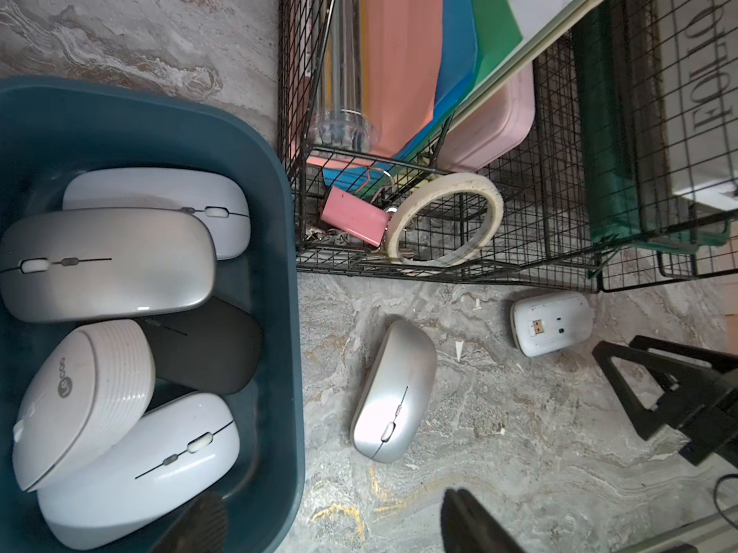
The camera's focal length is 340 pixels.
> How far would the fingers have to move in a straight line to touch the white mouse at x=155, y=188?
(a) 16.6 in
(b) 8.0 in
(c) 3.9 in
b
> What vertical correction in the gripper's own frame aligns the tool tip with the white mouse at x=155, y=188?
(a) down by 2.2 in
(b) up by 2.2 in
b
